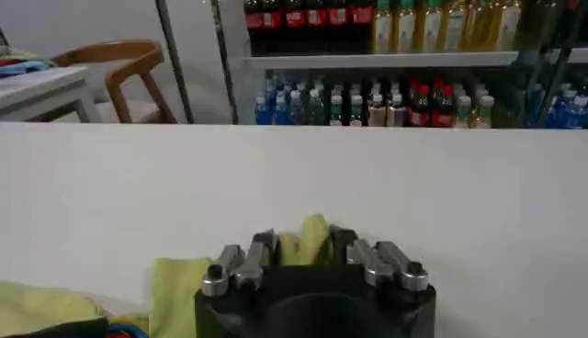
1. From where the camera is, is the spot at (311,45) the more distant one compared to the spot at (120,314)?
Yes.
2. What's the camera's distance to the spot at (356,23)? Roughly is fine.
Estimated at 38 inches.
3. Is the distance from the camera to the spot at (193,69) greater than the distance to the spot at (80,61)?
Yes.
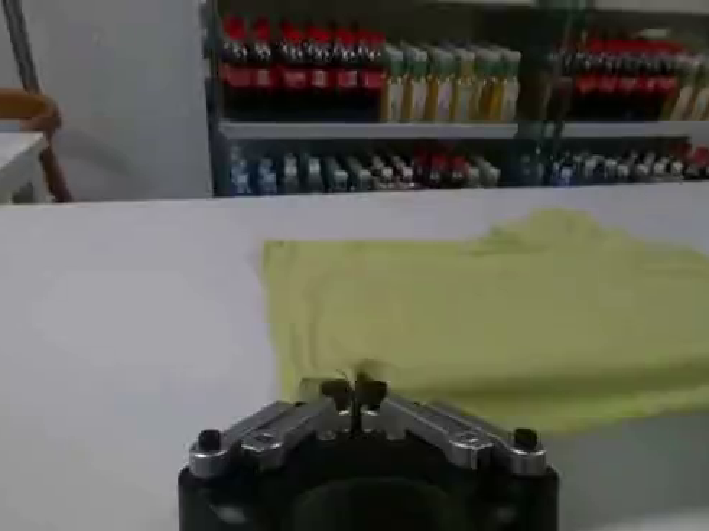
4. From where the camera is, is the spot at (139,287) the more distant one compared to the spot at (240,250)?
No.
5. What's the camera's distance to the spot at (93,26)? Roughly is fine.
Estimated at 62 inches.
6. Is the distance from the camera to the spot at (467,97) greater than the distance to the spot at (644,424)?
Yes.
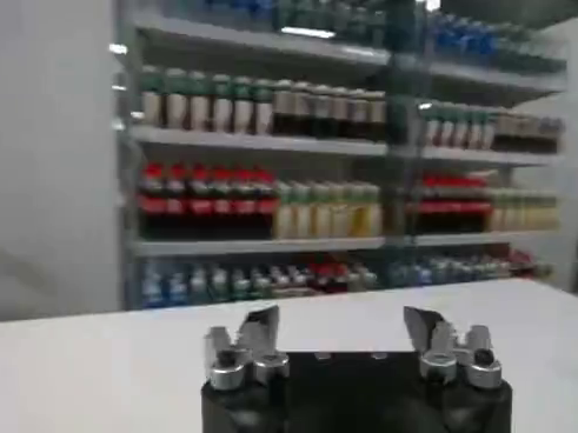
7. From where the camera is, is the spot at (272,140) the more distant one compared to the spot at (121,107)?
Yes.
8. What's the camera's distance to the spot at (379,294)? Roughly is fine.
Estimated at 27 inches.
9. Is the distance from the camera to the spot at (191,151) greater than the distance to the spot at (529,377)?
Yes.
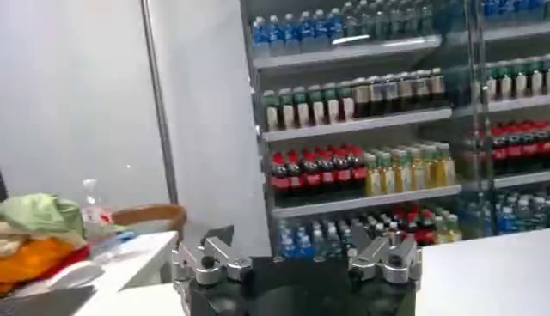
10. From where the camera is, is the spot at (3,154) the more distant one compared to the spot at (425,22)?
Yes.
11. What's the camera's distance to the spot at (208,150)? Roughly is fine.
Estimated at 74 inches.
12. Is the distance from the camera to the spot at (442,264) greater than the distance to the spot at (480,74)?
No.
